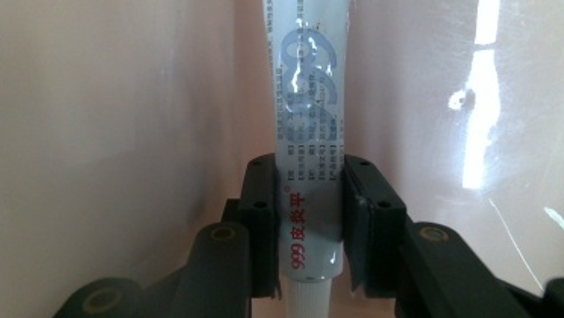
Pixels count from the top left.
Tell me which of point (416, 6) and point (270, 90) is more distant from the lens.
point (270, 90)

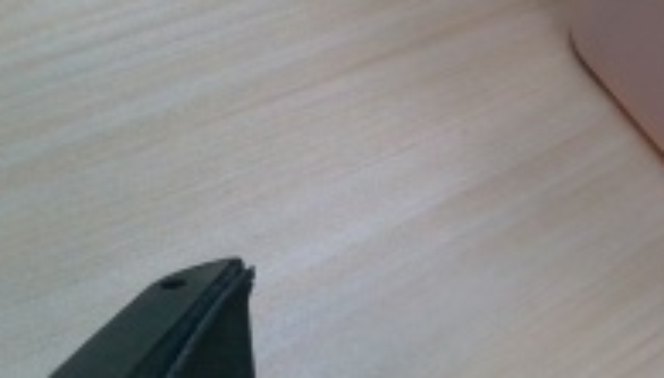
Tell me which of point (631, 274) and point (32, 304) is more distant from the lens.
point (631, 274)

